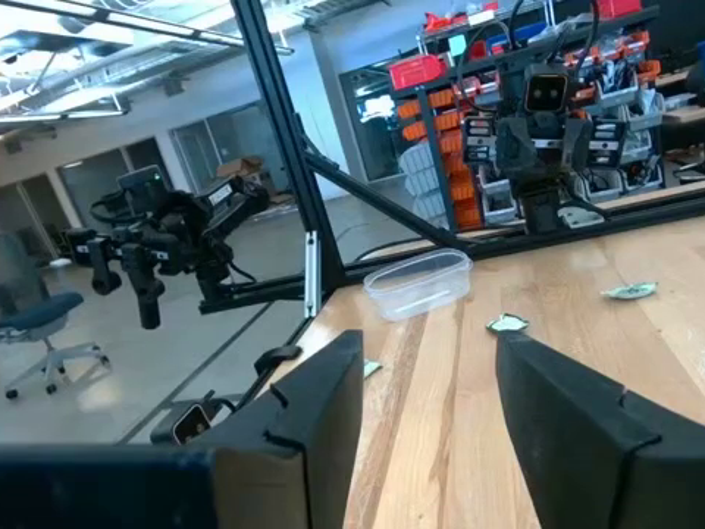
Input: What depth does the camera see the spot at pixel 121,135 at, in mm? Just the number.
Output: 5275
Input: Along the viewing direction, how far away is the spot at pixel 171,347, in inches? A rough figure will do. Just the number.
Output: 135
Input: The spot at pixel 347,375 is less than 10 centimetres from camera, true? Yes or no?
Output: yes
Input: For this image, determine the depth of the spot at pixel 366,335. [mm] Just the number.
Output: 603
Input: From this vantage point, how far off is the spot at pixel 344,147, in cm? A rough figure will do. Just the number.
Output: 530
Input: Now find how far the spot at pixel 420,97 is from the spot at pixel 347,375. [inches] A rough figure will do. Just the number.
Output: 111
